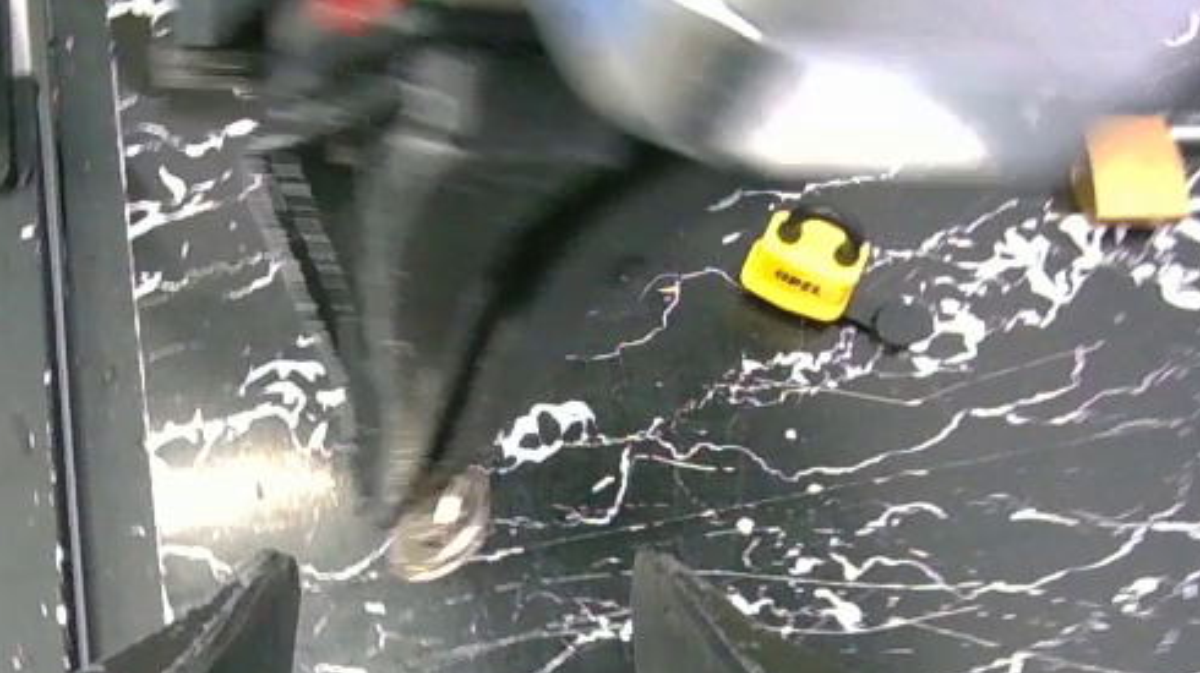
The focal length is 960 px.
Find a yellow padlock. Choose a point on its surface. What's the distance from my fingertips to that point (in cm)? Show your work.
Where the fingertips would meet: pixel (465, 563), depth ≈ 14.9 cm
Yellow padlock: pixel (806, 258), depth ≈ 41.9 cm
Forward = object depth - fingertip depth = 41.9 - 14.9 = 27.0 cm
Right of the fingertips ≈ 14.6 cm
Down from the fingertips ≈ -9.9 cm
Total distance = sqrt(forward^2 + right^2 + down^2) = sqrt(27.0^2 + 14.6^2 + (-9.9)^2) = 32.3 cm
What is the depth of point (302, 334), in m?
0.46
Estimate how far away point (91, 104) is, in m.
0.50
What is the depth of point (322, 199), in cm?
15.6
